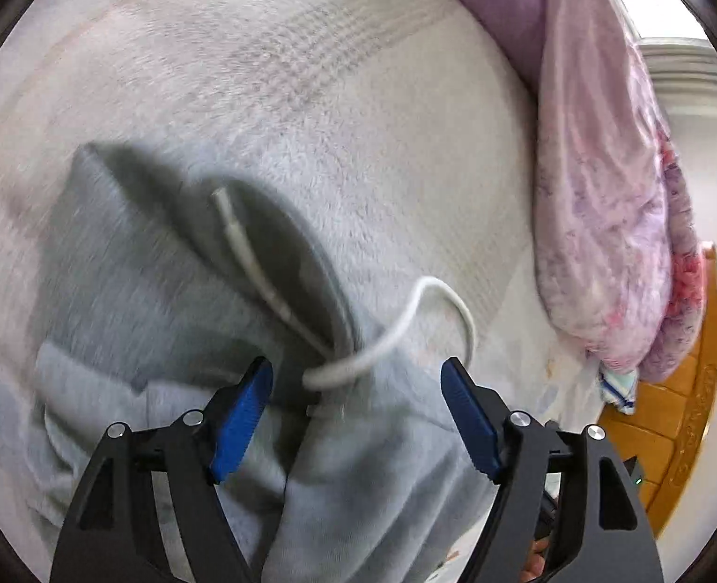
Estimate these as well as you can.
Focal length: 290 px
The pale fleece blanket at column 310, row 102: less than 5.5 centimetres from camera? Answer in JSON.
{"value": false}
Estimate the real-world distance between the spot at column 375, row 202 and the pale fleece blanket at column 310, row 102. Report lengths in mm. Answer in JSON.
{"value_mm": 60}
